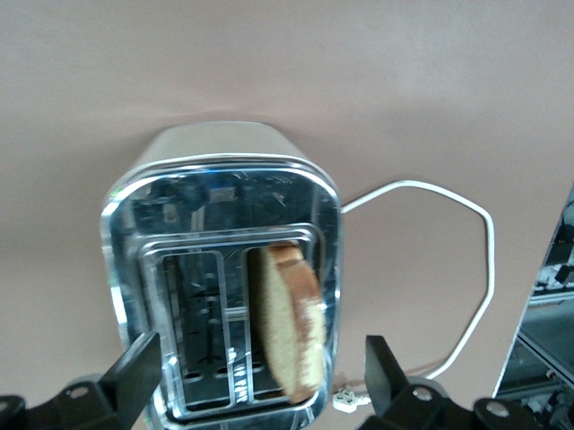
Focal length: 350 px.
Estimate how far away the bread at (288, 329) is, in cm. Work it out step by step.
Real size: about 10.2 cm
Edge pixels: (279, 245), (296, 402)
Size in the image = sqrt((296 - 279)^2 + (402 - 245)^2) = 158 px
Depth = focal length * real size / size in the image = 350 * 10.2 / 158 = 22.6 cm
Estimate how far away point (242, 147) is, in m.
0.226
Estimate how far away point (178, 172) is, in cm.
19.5
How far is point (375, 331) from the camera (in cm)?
52.1
